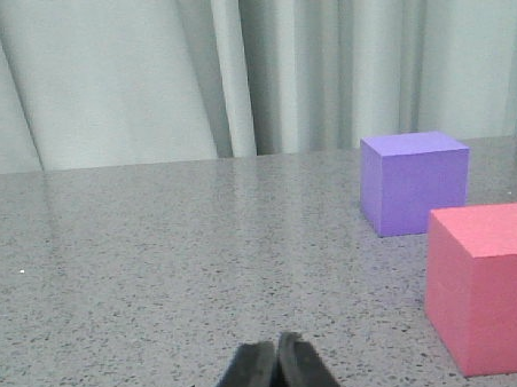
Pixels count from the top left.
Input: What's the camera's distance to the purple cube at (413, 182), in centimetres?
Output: 38.7 centimetres
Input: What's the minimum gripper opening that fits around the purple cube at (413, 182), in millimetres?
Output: 80 millimetres
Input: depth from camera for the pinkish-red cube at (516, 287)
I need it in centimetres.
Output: 23.4 centimetres
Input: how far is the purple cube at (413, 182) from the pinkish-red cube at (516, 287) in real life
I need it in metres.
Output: 0.166 metres
